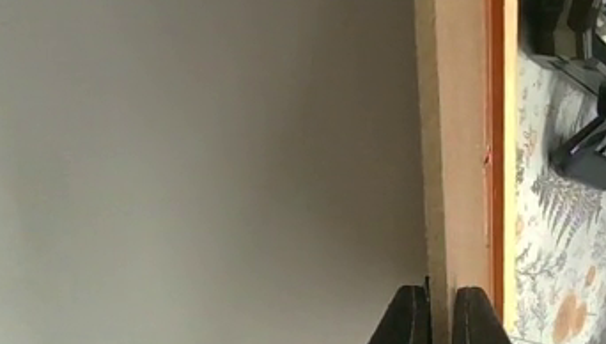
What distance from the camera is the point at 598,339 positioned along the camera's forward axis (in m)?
0.681

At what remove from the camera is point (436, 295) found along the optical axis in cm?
11.1

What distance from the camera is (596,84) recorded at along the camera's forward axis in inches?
17.85

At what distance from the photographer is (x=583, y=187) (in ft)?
1.762

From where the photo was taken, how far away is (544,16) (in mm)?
399

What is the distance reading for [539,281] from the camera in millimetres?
538

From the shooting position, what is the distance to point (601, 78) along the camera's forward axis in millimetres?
431
